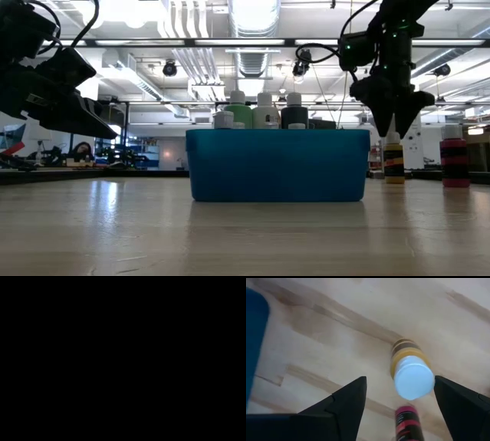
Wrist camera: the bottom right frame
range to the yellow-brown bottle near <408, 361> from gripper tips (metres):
0.018
